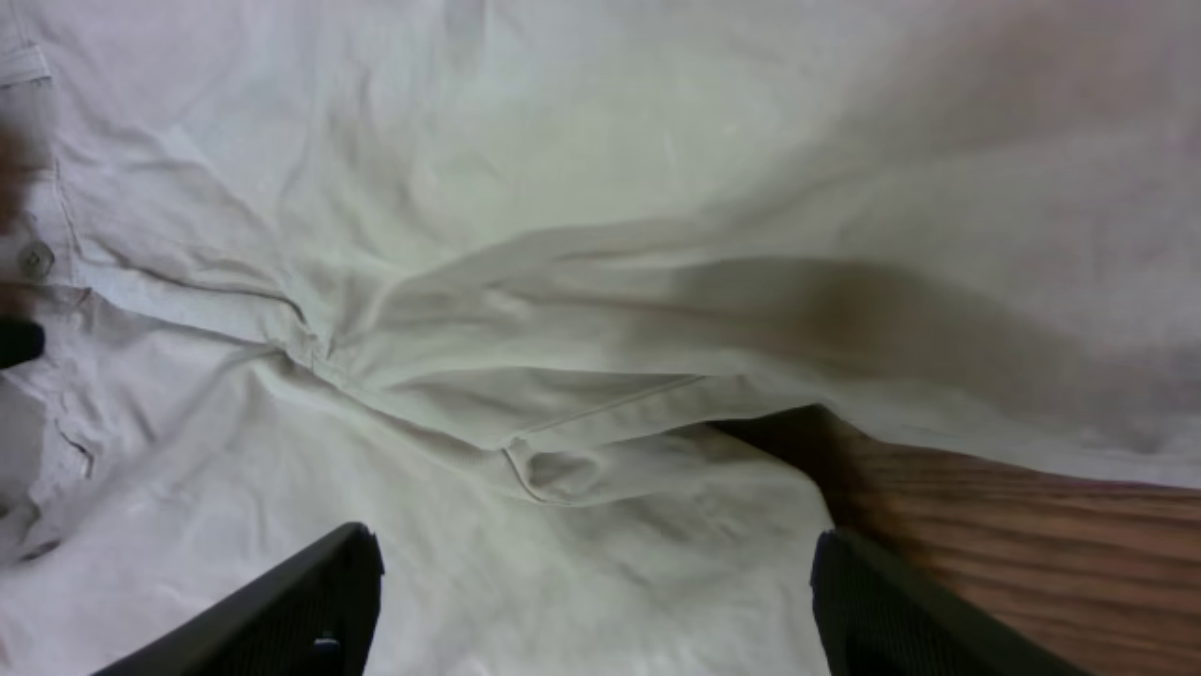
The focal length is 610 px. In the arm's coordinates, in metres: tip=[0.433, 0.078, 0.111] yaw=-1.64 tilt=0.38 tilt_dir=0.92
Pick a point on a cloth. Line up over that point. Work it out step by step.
Cloth: at (565, 246)
Where the gripper would land: (702, 373)
Gap right in the image ≈ -0.049 m
Gap up in the image ≈ 0.039 m
Image right, in the arm's axes = (cos(yaw), sin(yaw)) = (cos(-1.64), sin(-1.64)) = (-0.069, -0.998)
Image up, in the arm's axes = (-sin(yaw), cos(yaw)) = (0.998, -0.069)
Move = gap right · image right + gap up · image up = -0.049 · (-0.069, -0.998) + 0.039 · (0.998, -0.069) = (0.042, 0.046) m
Goal = tip + move = (0.433, 0.078) + (0.042, 0.046) = (0.475, 0.124) m
Length of the move = √(0.042² + 0.046²) = 0.062 m
Lined up before moving (within 0.02 m)? 0.062 ≥ 0.02, so no
